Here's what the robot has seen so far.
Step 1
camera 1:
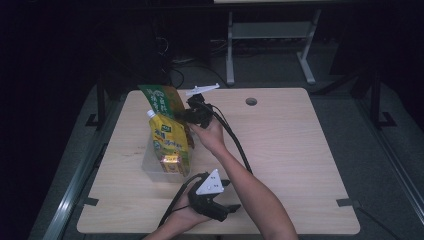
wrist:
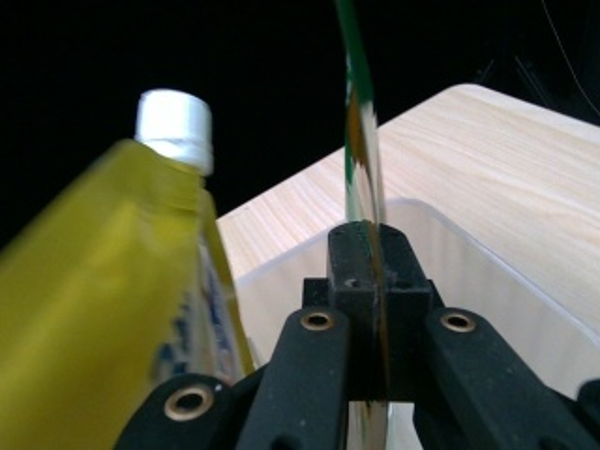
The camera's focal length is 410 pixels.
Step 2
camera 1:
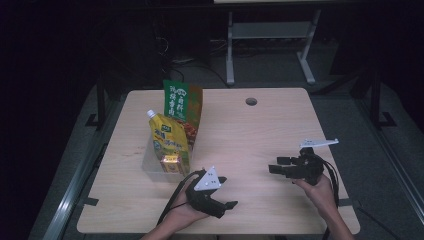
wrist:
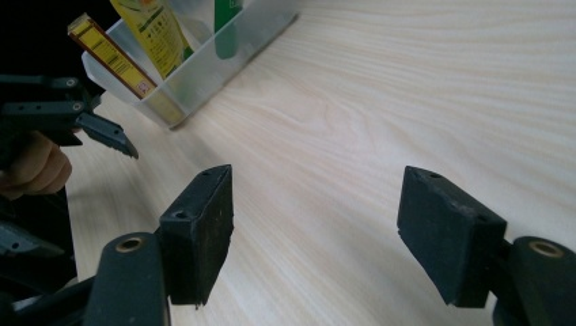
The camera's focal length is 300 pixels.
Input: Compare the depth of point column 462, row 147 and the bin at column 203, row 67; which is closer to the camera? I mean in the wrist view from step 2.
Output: Point column 462, row 147 is closer.
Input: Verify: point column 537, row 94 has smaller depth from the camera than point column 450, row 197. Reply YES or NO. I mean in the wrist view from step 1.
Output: NO.
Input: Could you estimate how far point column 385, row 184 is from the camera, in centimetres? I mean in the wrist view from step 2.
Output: Around 17.6 cm.
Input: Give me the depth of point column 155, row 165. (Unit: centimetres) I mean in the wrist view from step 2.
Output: The depth is 31.4 cm.
